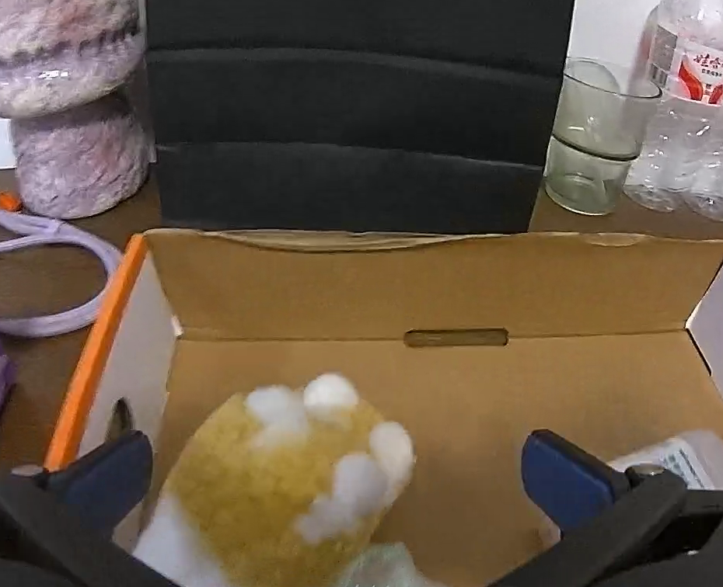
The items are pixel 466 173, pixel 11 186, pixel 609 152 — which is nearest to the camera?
pixel 466 173

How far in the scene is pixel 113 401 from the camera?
0.214 metres

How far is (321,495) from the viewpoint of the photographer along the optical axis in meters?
0.143

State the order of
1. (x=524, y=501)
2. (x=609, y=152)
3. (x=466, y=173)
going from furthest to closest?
(x=609, y=152) → (x=466, y=173) → (x=524, y=501)

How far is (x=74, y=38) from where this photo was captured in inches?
12.12

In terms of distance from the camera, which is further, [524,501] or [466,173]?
[466,173]

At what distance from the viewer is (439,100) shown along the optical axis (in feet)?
1.102

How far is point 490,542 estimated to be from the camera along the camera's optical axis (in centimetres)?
22.9

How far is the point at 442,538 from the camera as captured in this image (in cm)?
23.0

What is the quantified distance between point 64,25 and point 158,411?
0.243 meters

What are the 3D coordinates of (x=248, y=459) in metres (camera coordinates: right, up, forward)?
(-0.029, -0.043, 0.146)

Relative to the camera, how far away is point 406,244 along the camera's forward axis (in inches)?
10.91

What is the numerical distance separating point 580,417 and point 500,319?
0.070 m

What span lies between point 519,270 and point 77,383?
0.702 feet

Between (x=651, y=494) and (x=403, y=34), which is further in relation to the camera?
(x=403, y=34)

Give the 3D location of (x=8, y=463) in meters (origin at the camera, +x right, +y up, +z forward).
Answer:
(-0.174, -0.085, 0.241)

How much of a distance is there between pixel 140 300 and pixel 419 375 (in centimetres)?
14.5

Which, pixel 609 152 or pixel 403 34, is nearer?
pixel 403 34

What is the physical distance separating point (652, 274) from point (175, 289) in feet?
0.852

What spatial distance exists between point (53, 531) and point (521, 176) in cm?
34.6

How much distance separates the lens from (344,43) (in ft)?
1.041

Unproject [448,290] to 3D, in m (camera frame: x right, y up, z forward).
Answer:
(0.045, 0.001, 0.297)

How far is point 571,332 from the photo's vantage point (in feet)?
1.063
